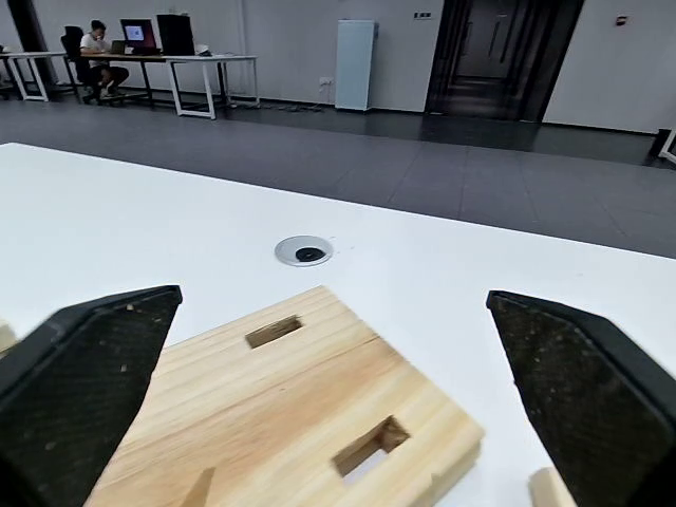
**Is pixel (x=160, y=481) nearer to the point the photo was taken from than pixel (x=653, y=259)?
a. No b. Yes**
b

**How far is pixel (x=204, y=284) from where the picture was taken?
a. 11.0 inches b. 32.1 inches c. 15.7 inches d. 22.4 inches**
a

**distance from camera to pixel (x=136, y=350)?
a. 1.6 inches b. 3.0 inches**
b

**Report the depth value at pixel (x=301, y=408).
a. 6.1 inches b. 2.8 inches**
a

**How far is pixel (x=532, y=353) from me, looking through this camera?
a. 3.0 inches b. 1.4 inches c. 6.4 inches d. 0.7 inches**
a

